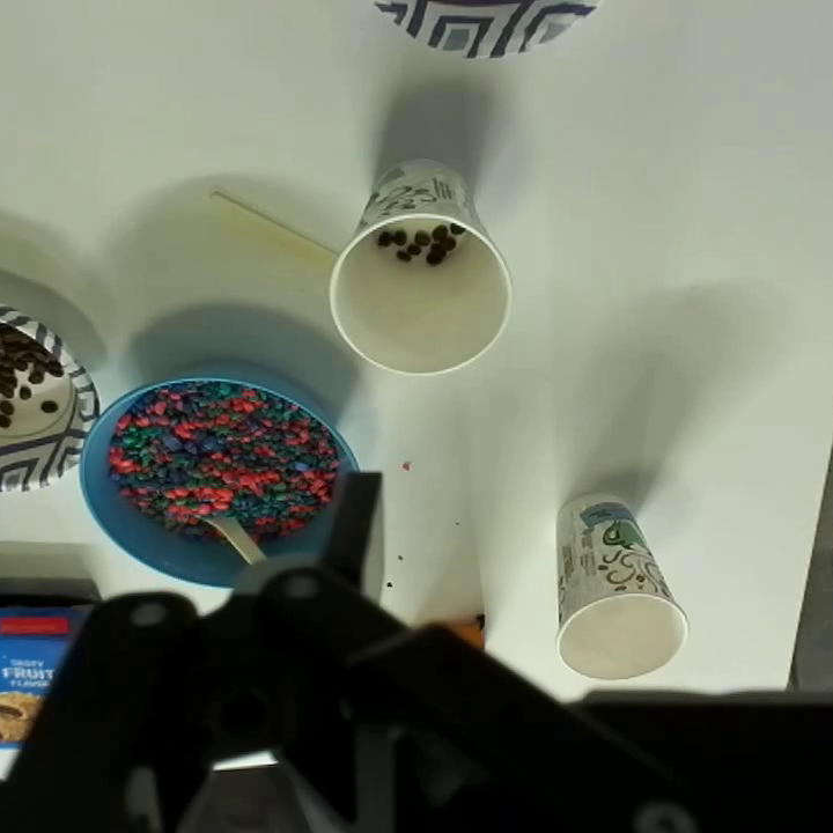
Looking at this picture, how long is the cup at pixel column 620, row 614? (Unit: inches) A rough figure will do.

End to end, the cup at pixel column 620, row 614 spans about 5 in.

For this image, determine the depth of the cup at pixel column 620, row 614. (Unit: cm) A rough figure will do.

In camera coordinates, the cup at pixel column 620, row 614 has a depth of 56 cm.

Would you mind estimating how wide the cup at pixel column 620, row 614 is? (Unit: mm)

The true width of the cup at pixel column 620, row 614 is 71 mm.

